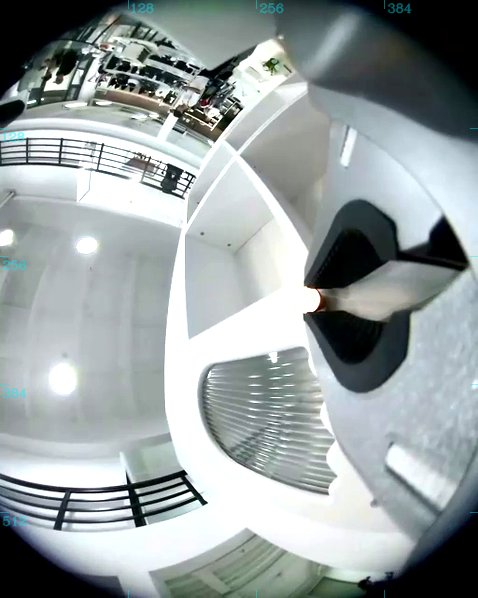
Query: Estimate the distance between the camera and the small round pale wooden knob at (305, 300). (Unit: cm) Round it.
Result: The small round pale wooden knob at (305, 300) sits 11 cm from the camera.
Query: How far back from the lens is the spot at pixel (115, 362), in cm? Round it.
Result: In camera coordinates, the spot at pixel (115, 362) has a depth of 293 cm.
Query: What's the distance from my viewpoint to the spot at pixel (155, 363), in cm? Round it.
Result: The z-distance from the camera to the spot at pixel (155, 363) is 367 cm.
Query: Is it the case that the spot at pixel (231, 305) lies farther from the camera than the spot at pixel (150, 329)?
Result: No.
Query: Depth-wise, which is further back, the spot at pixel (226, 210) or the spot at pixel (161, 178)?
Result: Comparing how far the spot at pixel (226, 210) and the spot at pixel (161, 178) are from the camera, the farther is the spot at pixel (161, 178).
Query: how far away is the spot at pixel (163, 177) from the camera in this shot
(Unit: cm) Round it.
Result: The camera's distance to the spot at pixel (163, 177) comes out to 298 cm.
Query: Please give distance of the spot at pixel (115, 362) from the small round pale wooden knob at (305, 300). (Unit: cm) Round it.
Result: A straight line from the spot at pixel (115, 362) to the small round pale wooden knob at (305, 300) would be 470 cm long.
